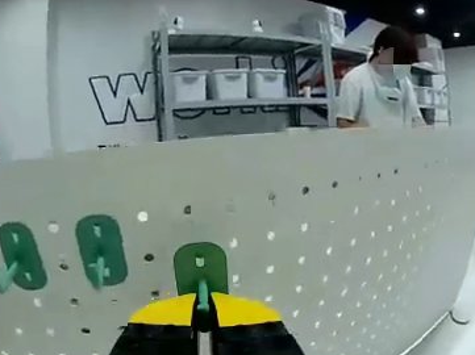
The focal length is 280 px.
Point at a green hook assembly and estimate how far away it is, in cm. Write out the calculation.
Location: (199, 274)
Edges: (176, 276), (226, 270)
Apparent span = √((226 - 176)² + (276 - 270)²) = 50 px
Physical span ≈ 2.4 cm
Distance = focal length × physical span / apparent span = 280 × 2.4 / 50 = 13.4 cm
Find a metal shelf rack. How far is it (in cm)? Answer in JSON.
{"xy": [230, 103], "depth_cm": 207.3}
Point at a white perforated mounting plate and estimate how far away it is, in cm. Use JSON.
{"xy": [323, 237], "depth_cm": 18.1}
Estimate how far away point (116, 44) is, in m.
2.347
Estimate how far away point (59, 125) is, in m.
2.309
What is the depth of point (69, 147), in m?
2.360
